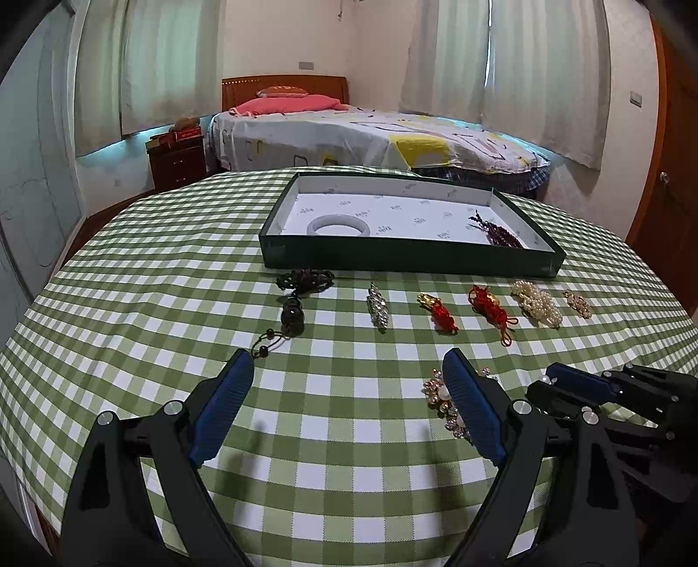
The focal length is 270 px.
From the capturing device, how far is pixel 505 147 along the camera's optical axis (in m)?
1.133

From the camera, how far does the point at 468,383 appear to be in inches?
3.36

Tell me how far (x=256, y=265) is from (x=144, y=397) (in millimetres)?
159

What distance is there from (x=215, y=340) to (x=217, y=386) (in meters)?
0.106

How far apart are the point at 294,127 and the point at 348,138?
0.326 m

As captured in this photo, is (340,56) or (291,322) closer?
(291,322)

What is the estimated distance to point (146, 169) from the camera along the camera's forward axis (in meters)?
1.678

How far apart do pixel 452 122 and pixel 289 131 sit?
1.362 meters

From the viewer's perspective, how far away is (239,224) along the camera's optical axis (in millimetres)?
319

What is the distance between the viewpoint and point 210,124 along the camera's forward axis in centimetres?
175.2

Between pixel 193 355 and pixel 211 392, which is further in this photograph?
pixel 193 355

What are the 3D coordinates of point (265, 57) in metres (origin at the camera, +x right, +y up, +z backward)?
(-0.787, 2.097, -1.771)

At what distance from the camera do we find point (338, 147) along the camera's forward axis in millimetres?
696

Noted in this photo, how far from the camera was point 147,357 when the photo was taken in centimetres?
15.2

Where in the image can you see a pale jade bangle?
(338, 227)

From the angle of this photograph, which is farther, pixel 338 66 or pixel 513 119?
pixel 338 66

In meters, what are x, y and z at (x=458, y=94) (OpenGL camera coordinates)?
(0.787, 1.347, -1.477)

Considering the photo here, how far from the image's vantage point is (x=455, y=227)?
1.095 ft
